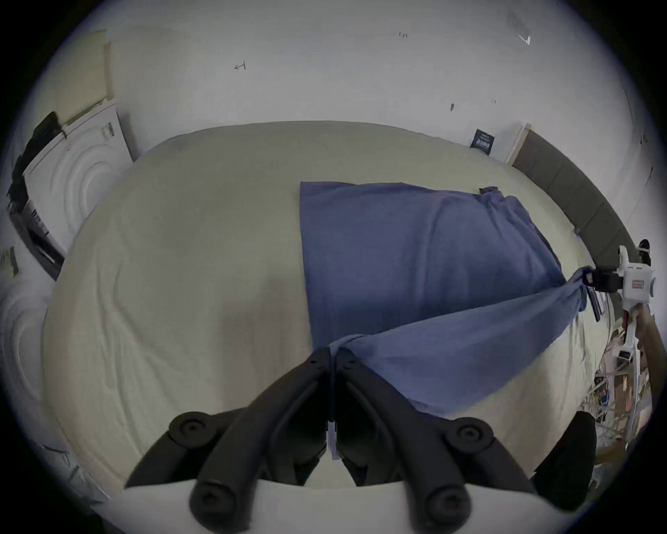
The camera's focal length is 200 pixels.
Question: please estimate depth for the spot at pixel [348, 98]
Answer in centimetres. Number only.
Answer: 63.5

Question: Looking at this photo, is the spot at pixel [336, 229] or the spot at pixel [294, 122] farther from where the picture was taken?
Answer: spot at pixel [294, 122]

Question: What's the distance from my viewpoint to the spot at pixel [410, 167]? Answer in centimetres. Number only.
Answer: 43.4

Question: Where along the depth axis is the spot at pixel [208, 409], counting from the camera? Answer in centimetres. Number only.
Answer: 13.4

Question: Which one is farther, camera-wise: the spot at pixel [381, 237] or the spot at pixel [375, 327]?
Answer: spot at pixel [381, 237]

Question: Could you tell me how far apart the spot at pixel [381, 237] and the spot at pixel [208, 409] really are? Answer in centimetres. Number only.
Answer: 29.3

